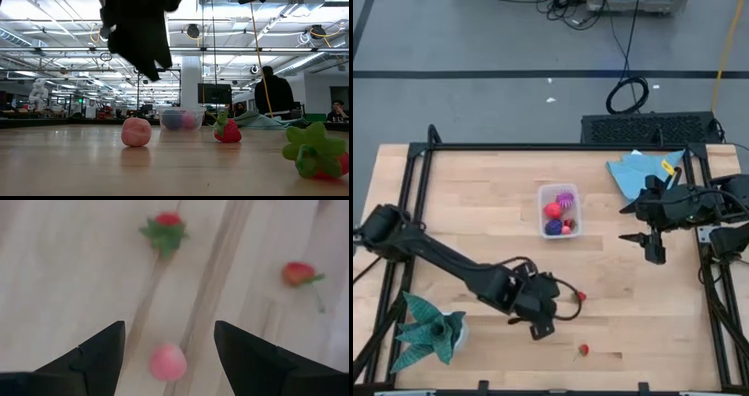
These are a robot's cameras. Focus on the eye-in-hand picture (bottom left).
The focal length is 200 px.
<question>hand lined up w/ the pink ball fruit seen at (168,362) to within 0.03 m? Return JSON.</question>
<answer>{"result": false}</answer>
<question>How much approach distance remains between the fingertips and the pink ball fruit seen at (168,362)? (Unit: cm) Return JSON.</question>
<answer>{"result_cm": 3.5}</answer>
